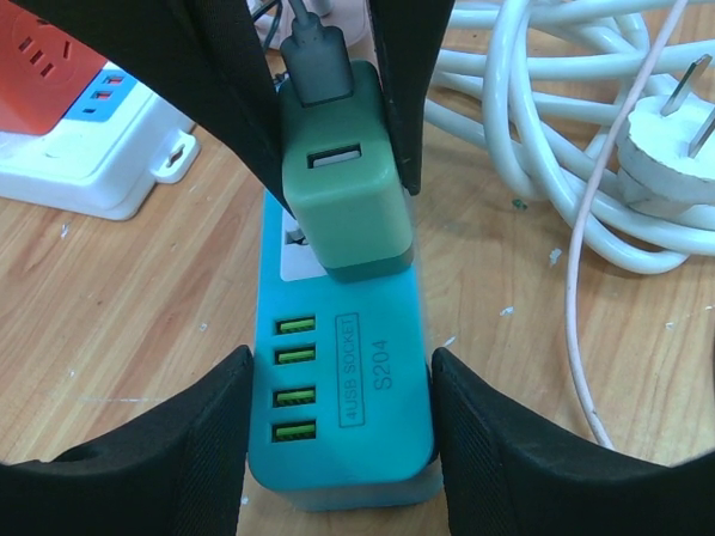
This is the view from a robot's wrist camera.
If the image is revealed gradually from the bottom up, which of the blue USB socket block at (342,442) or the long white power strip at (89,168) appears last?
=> the long white power strip
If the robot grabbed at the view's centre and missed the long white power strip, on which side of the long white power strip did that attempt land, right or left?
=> right
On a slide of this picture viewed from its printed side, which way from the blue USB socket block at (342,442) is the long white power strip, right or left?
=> left
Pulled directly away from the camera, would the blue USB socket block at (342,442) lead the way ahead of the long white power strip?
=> no
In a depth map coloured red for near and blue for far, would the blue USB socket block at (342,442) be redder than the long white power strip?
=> yes
